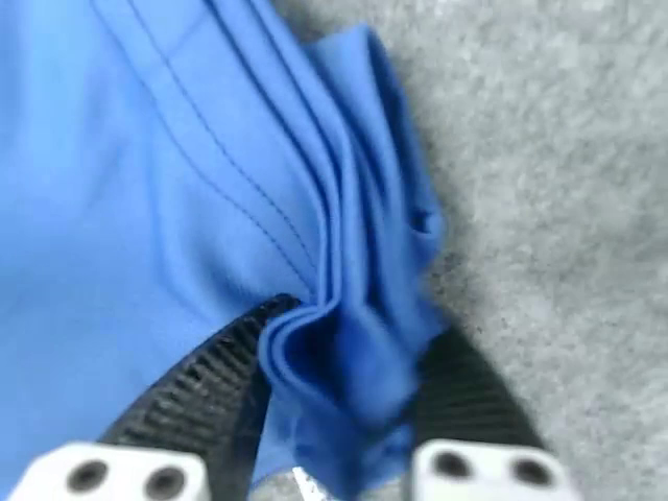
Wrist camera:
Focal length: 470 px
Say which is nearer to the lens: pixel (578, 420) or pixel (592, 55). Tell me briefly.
It's pixel (592, 55).

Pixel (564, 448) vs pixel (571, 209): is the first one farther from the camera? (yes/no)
Yes.

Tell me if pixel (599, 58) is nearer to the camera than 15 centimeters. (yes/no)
Yes.

